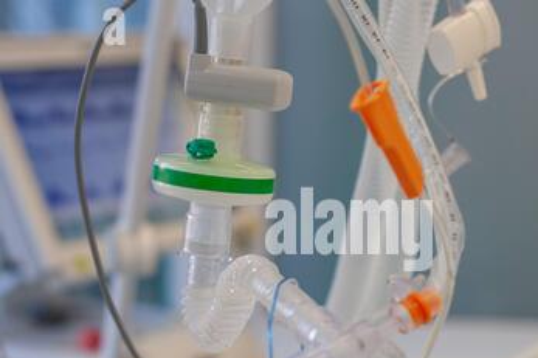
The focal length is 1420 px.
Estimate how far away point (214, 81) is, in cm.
80.9
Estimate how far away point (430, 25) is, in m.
0.883
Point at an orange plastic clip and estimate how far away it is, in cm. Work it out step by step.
Location: (389, 135)
Endpoints: (366, 86), (419, 196)
Apparent size = sqrt((419 - 366)**2 + (196 - 86)**2) = 122 px
True size ~ 6.7 cm
Distance = focal length * true size / apparent size = 1420 * 6.7 / 122 = 78.0 cm
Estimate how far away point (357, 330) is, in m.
0.769
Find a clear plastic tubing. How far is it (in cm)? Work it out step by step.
Location: (241, 299)
Endpoints: (183, 301), (331, 315)
Apparent size = sqrt((331 - 183)**2 + (315 - 301)**2) = 149 px
True size ~ 8.5 cm
Distance = focal length * true size / apparent size = 1420 * 8.5 / 149 = 81.0 cm
